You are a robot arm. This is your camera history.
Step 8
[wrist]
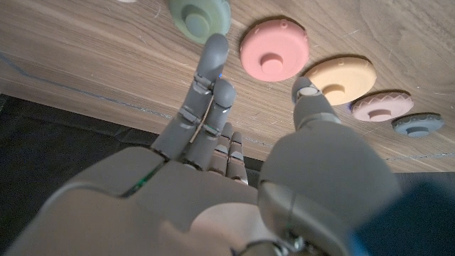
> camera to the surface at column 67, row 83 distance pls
approximately 38.6 cm
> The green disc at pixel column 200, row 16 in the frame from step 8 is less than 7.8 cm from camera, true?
no
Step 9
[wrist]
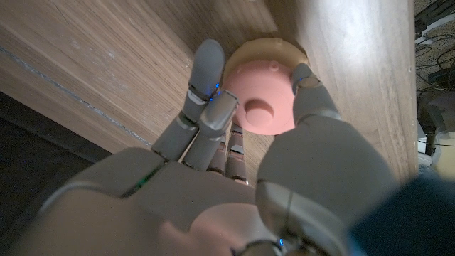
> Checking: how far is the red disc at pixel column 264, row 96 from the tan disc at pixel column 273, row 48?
approximately 3.7 cm
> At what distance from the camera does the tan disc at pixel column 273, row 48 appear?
approximately 13.2 cm
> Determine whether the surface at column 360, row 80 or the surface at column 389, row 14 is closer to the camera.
the surface at column 389, row 14
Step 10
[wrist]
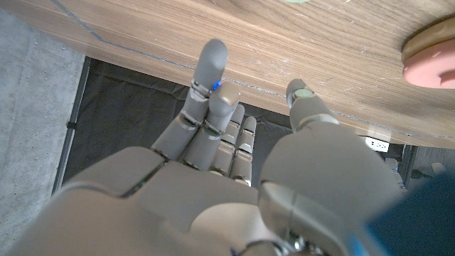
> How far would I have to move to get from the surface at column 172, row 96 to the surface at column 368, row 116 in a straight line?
approximately 71.2 cm
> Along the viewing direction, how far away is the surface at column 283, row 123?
approximately 76.7 cm
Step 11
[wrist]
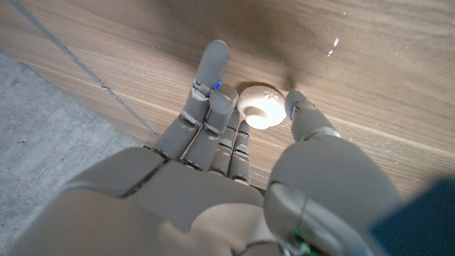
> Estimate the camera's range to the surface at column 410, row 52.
approximately 9.1 cm
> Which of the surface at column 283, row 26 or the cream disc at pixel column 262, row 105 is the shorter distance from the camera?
the surface at column 283, row 26
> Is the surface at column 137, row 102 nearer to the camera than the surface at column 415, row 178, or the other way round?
the surface at column 415, row 178
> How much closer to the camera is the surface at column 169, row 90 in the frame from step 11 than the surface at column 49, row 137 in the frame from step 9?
23.4 cm
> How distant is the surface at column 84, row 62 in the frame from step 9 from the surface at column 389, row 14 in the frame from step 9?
approximately 35.5 cm
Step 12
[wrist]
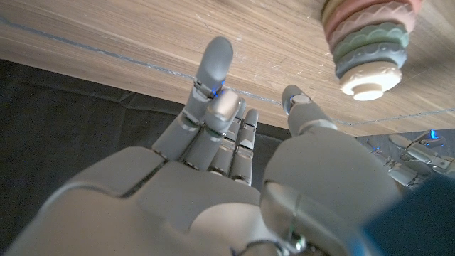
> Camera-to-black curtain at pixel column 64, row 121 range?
approximately 54.2 cm
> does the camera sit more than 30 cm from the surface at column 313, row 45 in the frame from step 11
no
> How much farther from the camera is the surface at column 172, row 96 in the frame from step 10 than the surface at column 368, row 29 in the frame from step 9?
57.0 cm
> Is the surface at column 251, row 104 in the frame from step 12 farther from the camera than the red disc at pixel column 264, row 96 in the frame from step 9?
yes
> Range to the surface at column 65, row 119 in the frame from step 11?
approximately 44.9 cm
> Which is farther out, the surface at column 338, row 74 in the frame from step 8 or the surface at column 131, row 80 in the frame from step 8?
the surface at column 131, row 80 in the frame from step 8
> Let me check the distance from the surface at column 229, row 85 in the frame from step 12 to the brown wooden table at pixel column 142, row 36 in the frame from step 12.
approximately 23.0 cm
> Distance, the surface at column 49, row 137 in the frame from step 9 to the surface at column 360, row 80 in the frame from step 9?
approximately 71.3 cm
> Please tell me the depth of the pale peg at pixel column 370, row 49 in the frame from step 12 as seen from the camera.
approximately 16.0 cm
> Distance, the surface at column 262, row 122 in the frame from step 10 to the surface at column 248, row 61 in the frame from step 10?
approximately 44.9 cm
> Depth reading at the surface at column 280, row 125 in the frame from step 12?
approximately 79.5 cm
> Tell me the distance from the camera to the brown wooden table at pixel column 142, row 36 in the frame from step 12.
approximately 31.0 cm
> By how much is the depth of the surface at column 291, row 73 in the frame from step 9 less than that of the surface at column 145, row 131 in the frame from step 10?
56.5 cm
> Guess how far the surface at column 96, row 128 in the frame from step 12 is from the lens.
approximately 56.6 cm
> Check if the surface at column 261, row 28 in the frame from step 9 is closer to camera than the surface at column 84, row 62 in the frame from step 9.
yes
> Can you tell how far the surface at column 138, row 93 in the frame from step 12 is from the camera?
approximately 61.3 cm
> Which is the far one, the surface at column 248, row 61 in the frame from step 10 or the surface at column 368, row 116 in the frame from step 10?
the surface at column 368, row 116 in the frame from step 10
